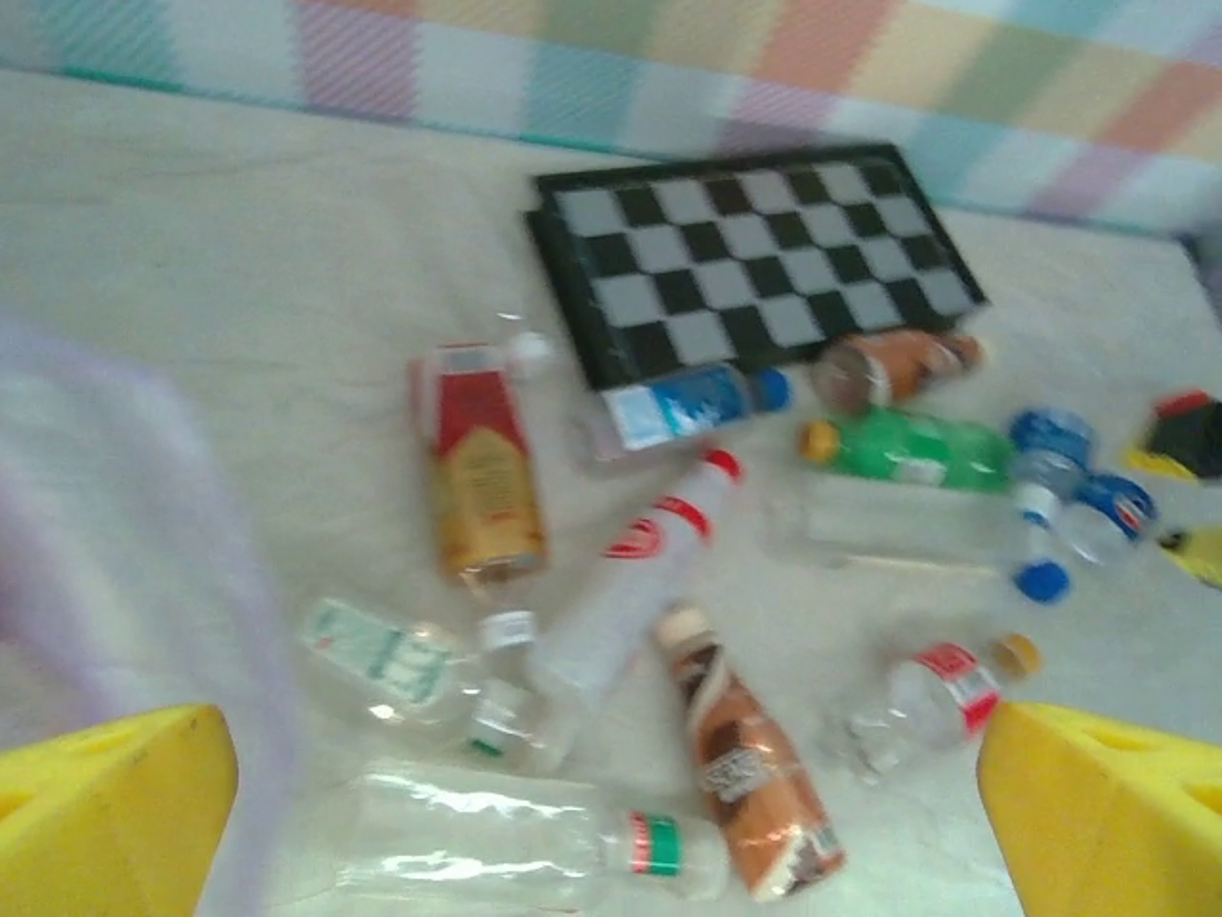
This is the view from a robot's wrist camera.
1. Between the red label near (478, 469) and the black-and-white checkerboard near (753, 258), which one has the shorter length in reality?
red label
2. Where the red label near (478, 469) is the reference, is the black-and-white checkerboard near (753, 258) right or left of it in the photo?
right
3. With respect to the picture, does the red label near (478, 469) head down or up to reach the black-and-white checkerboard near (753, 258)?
up
